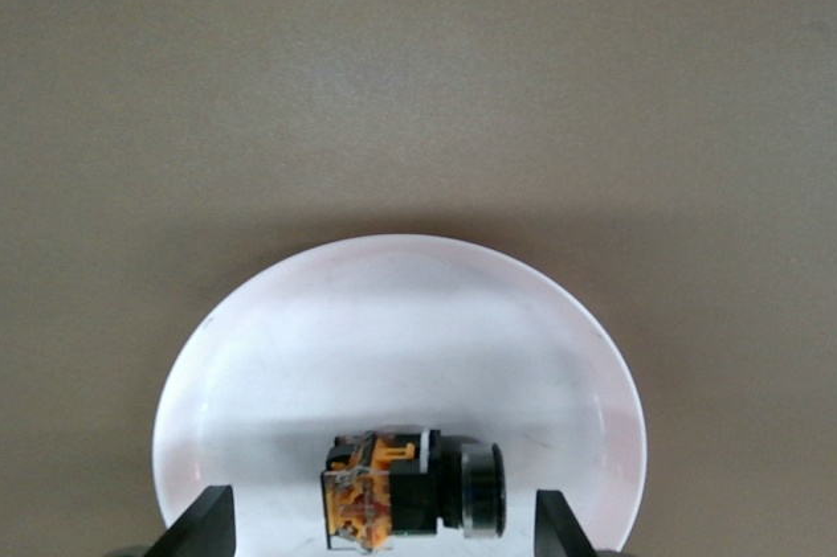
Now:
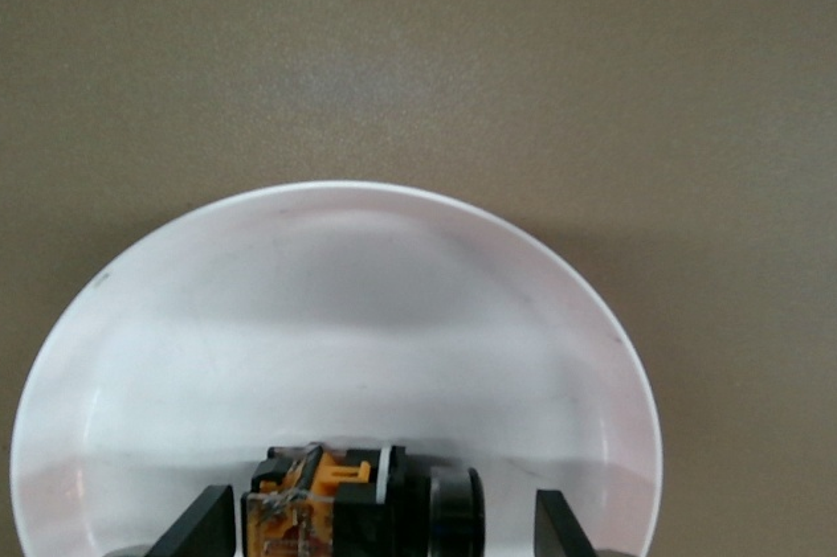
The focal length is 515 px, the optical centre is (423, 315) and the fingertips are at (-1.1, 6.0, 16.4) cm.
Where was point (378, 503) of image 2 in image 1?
[422, 473]
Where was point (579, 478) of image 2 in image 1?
[582, 444]
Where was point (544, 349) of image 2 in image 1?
[544, 346]
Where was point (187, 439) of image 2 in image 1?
[272, 434]
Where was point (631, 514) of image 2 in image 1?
[625, 473]
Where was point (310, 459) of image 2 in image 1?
[367, 444]
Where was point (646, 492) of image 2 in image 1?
[636, 458]
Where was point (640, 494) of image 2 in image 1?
[631, 458]
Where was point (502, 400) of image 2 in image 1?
[514, 387]
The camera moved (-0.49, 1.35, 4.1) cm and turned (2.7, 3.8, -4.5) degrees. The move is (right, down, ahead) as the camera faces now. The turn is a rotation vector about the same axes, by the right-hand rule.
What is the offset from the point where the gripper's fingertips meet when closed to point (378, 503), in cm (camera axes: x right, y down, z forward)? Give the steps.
Match in image 1: (422, 473)
Lens distortion: small
With the camera's turn undone = (422, 473) rotated by (-2.7, -3.8, 4.5) degrees = (374, 499)
Shift in x = 374 - 378 = -4 px, too small to triangulate
Estimated depth: about 13.7 cm
Right of the camera = (x - centre x) * depth / focal length = (378 - 423) * 13.7 / 515 = -1.2 cm
Down from the camera = (y - centre y) * depth / focal length = (503 - 315) * 13.7 / 515 = 5.0 cm
Offset = (right, down, depth) - fingertips = (-1.2, 5.0, 13.7) - (-1.1, 6.0, 16.4) = (-0.1, -1.0, -2.7) cm
Between the fingers? maybe
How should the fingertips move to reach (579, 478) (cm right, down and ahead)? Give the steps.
Match in image 1: (582, 444)
Lens distortion: small
With the camera's turn undone = (582, 444) rotated by (-2.7, -3.8, 4.5) degrees = (536, 478)
Shift in x = 536 - 579 = -43 px
Pixels from centre = 536 - 423 = 113 px
Depth = (focal length * move right - pixels from centre * move ahead) / shift = (515 * (-0.49) - 113 * 4.1) / (-43) = (-252.35 - 463.3) / (-43) = -715.65 / (-43) = 16.6 cm
Right of the camera = (x - centre x) * depth / focal length = (579 - 423) * 16.6 / 515 = 5.0 cm
Down from the camera = (y - centre y) * depth / focal length = (478 - 315) * 16.6 / 515 = 5.3 cm
Offset = (right, down, depth) - fingertips = (5.0, 5.3, 16.6) - (-1.1, 6.0, 16.4) = (6.1, -0.7, 0.2) cm
Between the fingers? no
